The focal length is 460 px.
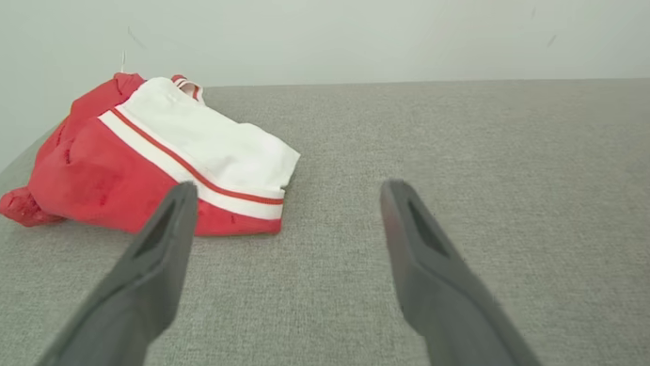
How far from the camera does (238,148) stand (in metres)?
0.303

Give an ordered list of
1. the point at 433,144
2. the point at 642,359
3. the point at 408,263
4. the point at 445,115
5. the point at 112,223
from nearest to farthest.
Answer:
the point at 408,263, the point at 642,359, the point at 112,223, the point at 433,144, the point at 445,115

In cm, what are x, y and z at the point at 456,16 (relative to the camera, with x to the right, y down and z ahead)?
(17.7, -22.5, 63.2)

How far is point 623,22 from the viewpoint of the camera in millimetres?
636

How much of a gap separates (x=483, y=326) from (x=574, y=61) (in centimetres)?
69.8

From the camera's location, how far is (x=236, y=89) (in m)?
0.499

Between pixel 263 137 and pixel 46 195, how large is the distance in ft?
0.476

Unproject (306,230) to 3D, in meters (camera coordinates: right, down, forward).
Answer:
(-0.012, 0.029, 0.282)

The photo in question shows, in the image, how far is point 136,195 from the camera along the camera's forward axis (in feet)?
0.871

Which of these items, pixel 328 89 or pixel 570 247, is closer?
pixel 570 247

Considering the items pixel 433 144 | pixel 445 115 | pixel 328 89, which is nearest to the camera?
pixel 433 144

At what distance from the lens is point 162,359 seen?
21.7 centimetres

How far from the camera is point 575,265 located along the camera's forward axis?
0.842 feet

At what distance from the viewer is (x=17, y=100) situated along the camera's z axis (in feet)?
2.265

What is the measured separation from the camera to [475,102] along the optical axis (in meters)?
0.436

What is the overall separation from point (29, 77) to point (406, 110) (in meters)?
0.601

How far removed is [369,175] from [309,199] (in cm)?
4.9

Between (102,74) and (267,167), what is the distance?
1.661 ft

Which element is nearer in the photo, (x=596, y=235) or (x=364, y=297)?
(x=364, y=297)

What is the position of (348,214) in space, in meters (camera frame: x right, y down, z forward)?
(0.014, 0.021, 0.292)

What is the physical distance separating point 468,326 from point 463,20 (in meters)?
0.630

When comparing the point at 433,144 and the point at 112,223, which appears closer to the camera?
the point at 112,223

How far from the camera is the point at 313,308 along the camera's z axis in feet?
0.785
